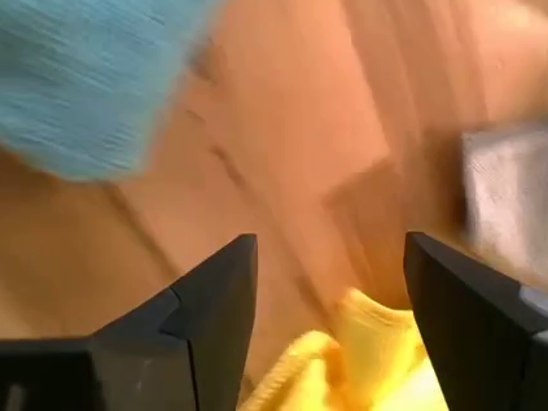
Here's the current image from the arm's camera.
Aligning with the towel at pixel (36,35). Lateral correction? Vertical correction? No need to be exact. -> 7 centimeters left and 5 centimeters up.
